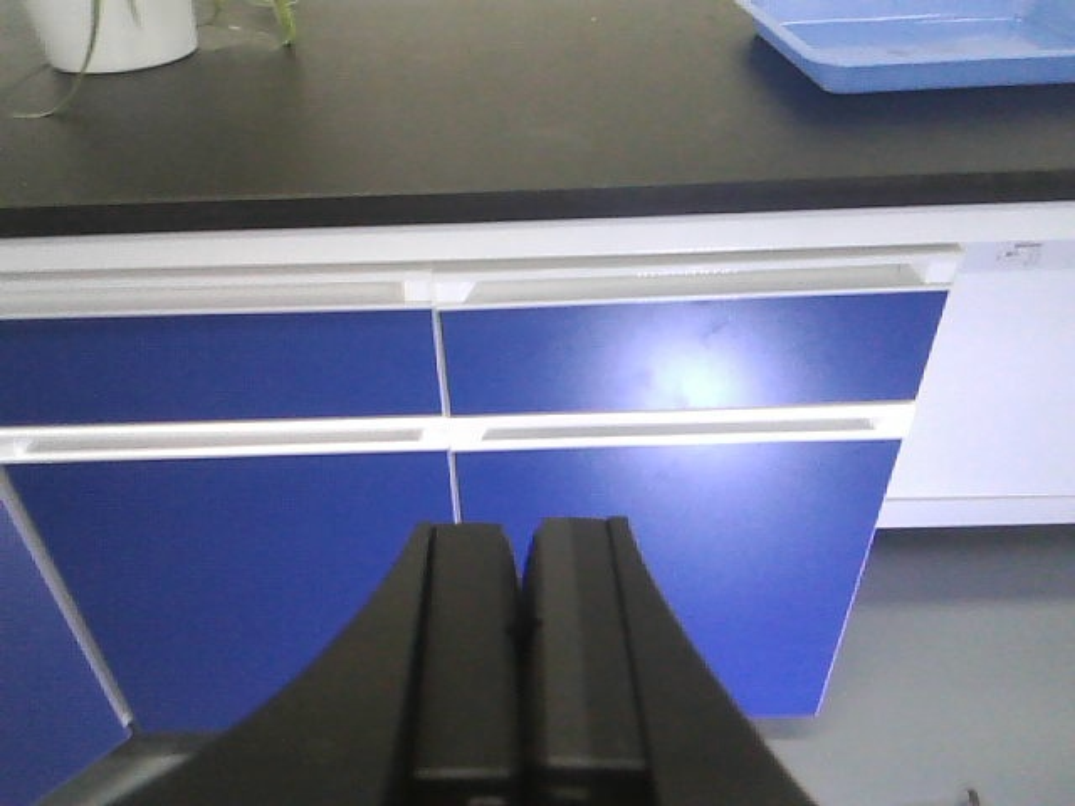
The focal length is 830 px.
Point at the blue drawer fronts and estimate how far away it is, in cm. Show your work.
Location: (674, 355)
Endpoints: (450, 365), (929, 346)
Size in the image = √((929 - 450)² + (365 - 346)²) = 479 px
Physical size ≈ 36.7 cm
Depth = focal length · physical size / size in the image = 830 · 36.7 / 479 = 63.6 cm
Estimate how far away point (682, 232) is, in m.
0.566
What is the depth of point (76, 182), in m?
0.568
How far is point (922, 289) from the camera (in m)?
0.601
